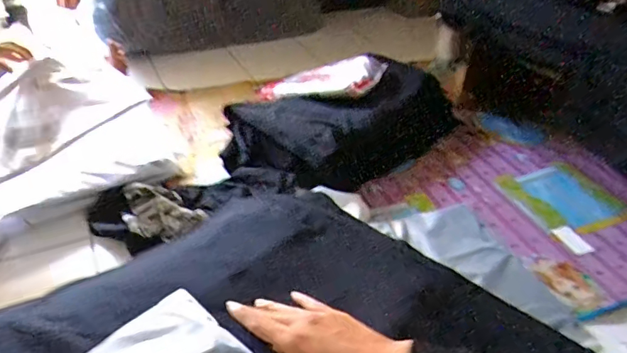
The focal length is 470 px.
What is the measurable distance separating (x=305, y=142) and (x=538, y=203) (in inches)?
22.42

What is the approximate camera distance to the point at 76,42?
5.577 feet

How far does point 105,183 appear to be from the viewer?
107.9cm

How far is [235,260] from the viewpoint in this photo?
1.764 feet

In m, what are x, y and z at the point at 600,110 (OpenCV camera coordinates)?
(0.667, -0.153, 1.096)

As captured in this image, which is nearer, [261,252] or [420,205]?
[261,252]

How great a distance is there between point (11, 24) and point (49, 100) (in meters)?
0.985

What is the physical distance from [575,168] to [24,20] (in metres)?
1.924

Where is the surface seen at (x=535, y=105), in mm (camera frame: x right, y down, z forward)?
(593, -189, 1259)

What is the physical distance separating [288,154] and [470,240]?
1.532ft

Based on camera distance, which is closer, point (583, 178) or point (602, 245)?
point (602, 245)

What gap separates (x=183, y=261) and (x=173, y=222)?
0.384 meters

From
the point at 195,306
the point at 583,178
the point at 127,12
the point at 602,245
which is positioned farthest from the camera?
the point at 127,12

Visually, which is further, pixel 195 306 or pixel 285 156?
pixel 285 156

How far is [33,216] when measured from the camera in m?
0.999

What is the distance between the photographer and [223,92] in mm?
1605

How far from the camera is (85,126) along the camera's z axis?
0.992m

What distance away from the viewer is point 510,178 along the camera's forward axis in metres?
1.241

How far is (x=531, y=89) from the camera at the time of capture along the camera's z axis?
49.24 inches

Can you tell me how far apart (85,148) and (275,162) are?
1.660 ft

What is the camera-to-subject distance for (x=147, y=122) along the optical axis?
1.384 metres

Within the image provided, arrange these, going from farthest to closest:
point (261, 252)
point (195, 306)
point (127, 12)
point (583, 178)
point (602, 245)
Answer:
point (127, 12), point (583, 178), point (602, 245), point (261, 252), point (195, 306)

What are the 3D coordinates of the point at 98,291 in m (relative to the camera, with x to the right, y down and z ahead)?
(-0.230, 0.123, 0.506)
